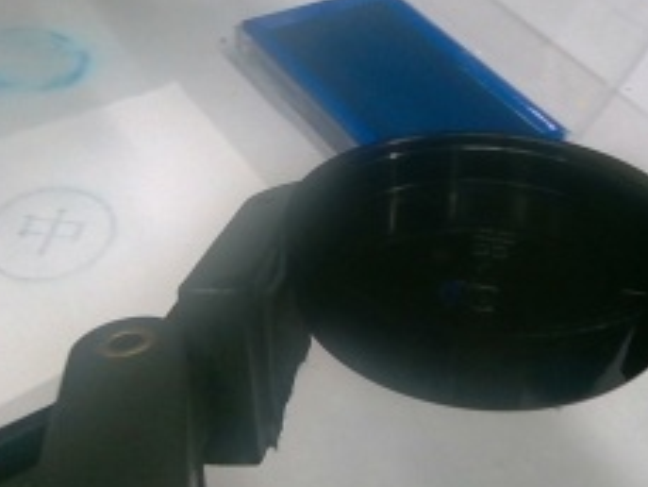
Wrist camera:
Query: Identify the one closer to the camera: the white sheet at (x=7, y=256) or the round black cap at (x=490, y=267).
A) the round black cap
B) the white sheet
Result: A
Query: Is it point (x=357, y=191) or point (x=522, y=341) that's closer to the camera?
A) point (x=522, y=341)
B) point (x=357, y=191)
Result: A
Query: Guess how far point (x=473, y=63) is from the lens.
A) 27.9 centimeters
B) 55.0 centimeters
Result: A
